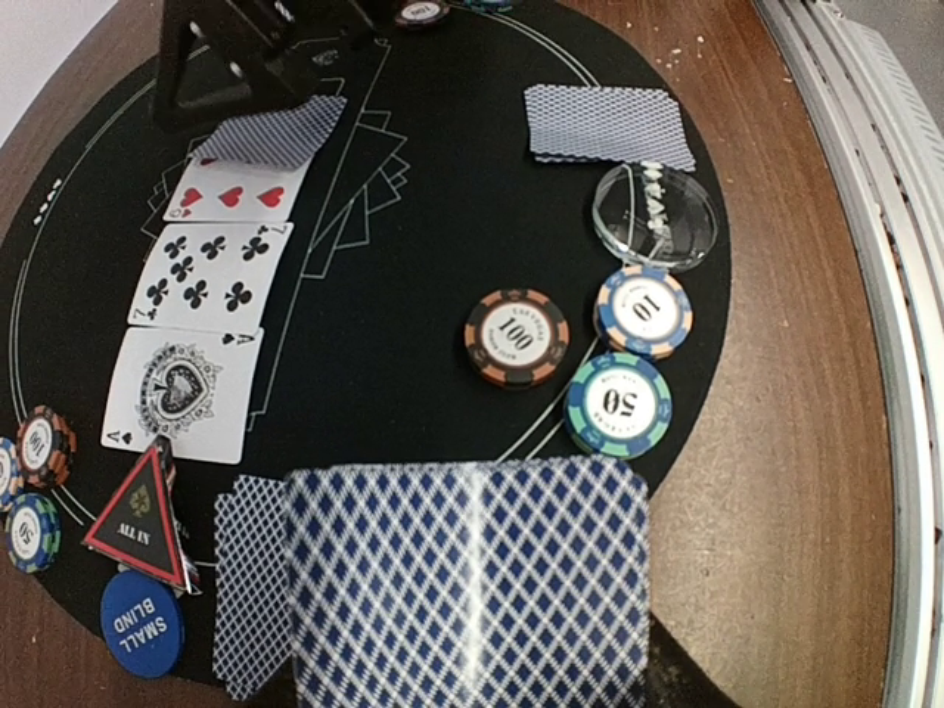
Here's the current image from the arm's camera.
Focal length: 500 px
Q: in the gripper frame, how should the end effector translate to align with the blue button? Left: 147 mm, down: 76 mm.
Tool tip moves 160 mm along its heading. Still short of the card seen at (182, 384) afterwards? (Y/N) N.
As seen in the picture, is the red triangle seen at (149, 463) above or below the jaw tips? Above.
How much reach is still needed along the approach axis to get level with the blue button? 36 mm.
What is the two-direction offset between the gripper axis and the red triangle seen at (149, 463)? Left: 144 mm, down: 22 mm.
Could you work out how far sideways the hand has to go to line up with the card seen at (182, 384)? Left: 140 mm.
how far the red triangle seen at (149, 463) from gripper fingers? 166 mm.
